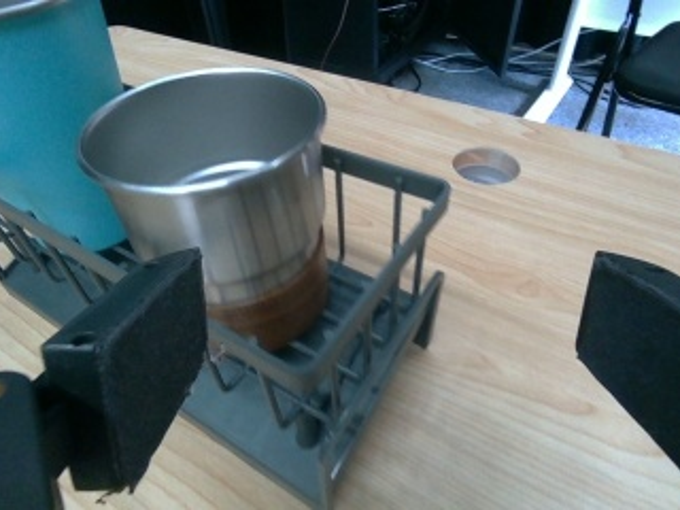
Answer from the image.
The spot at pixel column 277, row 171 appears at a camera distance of 12.8 centimeters.
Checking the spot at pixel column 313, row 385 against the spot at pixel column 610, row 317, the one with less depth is the spot at pixel column 610, row 317.
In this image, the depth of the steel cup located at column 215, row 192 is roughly 12.4 centimeters.
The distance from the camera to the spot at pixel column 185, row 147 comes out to 19.1 centimeters.
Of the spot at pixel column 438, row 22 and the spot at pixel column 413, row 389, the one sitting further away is the spot at pixel column 438, row 22.
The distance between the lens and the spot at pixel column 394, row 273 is 13.7 centimeters.
